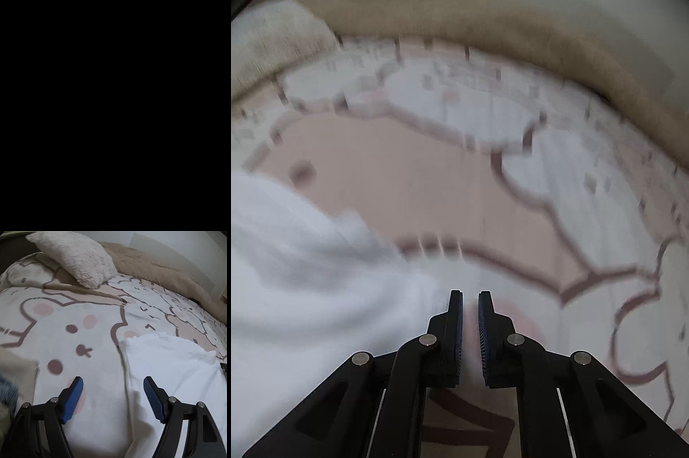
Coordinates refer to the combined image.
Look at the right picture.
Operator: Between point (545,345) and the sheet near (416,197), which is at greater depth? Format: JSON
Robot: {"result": "sheet near (416,197)"}
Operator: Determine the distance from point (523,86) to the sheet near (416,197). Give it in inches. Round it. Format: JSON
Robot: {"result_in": 15}
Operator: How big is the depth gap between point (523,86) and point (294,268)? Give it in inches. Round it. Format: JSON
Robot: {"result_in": 10}
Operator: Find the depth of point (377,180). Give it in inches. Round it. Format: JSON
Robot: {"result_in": 7}
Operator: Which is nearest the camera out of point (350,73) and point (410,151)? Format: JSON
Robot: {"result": "point (410,151)"}
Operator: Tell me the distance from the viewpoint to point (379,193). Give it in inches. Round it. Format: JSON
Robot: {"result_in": 6}
